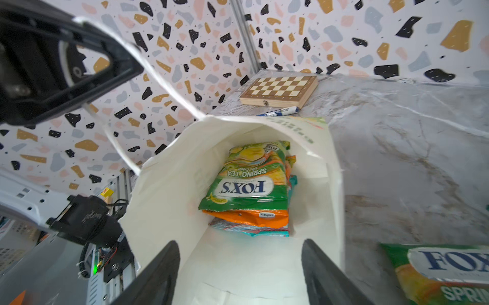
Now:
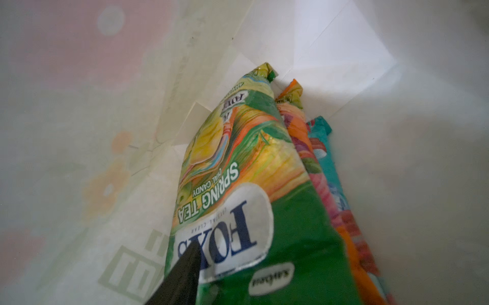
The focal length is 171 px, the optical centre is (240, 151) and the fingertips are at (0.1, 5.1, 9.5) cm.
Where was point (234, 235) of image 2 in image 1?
[257, 187]
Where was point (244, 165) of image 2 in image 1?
[268, 171]
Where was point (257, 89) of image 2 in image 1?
[281, 150]
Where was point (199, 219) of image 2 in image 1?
[239, 178]
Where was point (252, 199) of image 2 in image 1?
[268, 181]
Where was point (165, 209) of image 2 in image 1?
[217, 165]
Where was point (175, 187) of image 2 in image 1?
[222, 159]
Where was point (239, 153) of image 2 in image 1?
[268, 166]
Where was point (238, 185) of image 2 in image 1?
[263, 175]
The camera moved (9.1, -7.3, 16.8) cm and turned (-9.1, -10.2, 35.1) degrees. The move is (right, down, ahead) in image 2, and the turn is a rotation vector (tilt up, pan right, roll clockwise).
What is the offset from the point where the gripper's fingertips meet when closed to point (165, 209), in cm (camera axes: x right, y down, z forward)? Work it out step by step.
Match in image 1: (217, 165)
Lens distortion: small
Without the rotation = (217, 165) rotated by (9.1, 10.2, -35.1) degrees = (250, 141)
Parallax in x = 250 − 165 = 85 px
Pixels from centre = 250 − 240 = 10 px
Depth = (focal length × move right − pixels from centre × move ahead) ÷ parallax = (171 × 9.1 − 10 × 16.8) ÷ 85 = (1556.1 − 168) ÷ 85 = 1388.1 ÷ 85 = 16.3 cm
Right of the camera ≈ -7.2 cm
Down from the camera ≈ 5.1 cm
From the fingertips = (right, down, depth) − fingertips = (-7.2, 5.1, 16.3) − (0.1, 5.1, 9.5) = (-7.3, 0.0, 6.8) cm
Between the fingers? no
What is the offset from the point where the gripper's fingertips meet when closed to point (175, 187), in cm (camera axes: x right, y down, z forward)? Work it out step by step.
Match in image 1: (222, 159)
Lens distortion: small
Without the rotation = (222, 159) rotated by (9.1, 10.2, -35.1) degrees = (250, 133)
Parallax in x = 250 − 175 = 75 px
Pixels from centre = 250 − 240 = 10 px
Depth = (focal length × move right − pixels from centre × move ahead) ÷ parallax = (171 × 9.1 − 10 × 16.8) ÷ 75 = (1556.1 − 168) ÷ 75 = 1388.1 ÷ 75 = 18.5 cm
Right of the camera ≈ -7.1 cm
Down from the camera ≈ 3.6 cm
From the fingertips = (right, down, depth) − fingertips = (-7.1, 3.6, 18.5) − (0.1, 5.1, 9.5) = (-7.2, -1.5, 9.0) cm
Between the fingers? no
